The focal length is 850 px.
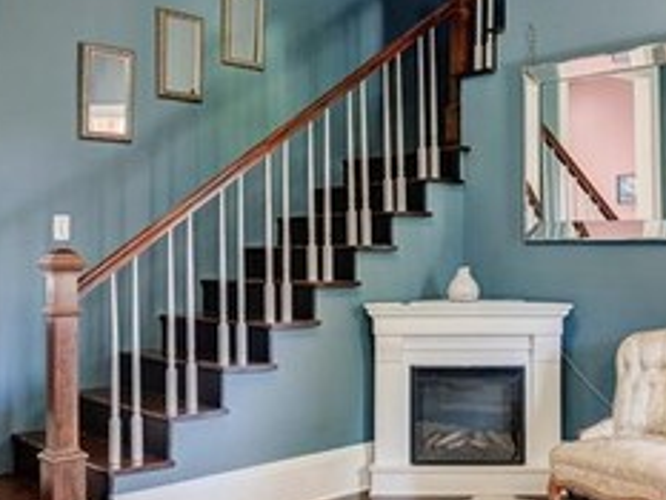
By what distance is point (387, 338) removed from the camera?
4325mm

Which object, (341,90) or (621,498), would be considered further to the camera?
(341,90)

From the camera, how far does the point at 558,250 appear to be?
14.4 ft

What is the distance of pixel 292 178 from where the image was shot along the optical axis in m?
5.34

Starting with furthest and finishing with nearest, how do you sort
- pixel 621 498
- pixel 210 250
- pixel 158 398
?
1. pixel 210 250
2. pixel 158 398
3. pixel 621 498

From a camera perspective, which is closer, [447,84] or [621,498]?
[621,498]

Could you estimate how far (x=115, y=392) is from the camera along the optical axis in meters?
3.66

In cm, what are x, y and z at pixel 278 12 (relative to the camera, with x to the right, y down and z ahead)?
(-31, -147, 529)

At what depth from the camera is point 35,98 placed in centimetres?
437

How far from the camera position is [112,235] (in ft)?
15.4

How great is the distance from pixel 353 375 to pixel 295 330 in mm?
439

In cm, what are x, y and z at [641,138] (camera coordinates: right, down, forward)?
(151, -54, 395)

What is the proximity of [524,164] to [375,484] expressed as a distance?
6.08ft

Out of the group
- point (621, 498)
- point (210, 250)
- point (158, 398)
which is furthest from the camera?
point (210, 250)

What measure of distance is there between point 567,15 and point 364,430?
2421 millimetres

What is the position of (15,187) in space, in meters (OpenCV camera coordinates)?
(-1.51, -0.31, 4.32)

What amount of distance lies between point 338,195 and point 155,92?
1247 millimetres

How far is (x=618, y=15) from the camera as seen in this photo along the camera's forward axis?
407 centimetres

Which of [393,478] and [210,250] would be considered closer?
[393,478]

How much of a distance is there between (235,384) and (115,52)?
190cm

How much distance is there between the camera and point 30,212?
4372 mm

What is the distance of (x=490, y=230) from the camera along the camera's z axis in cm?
475

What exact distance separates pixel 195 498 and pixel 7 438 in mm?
1087
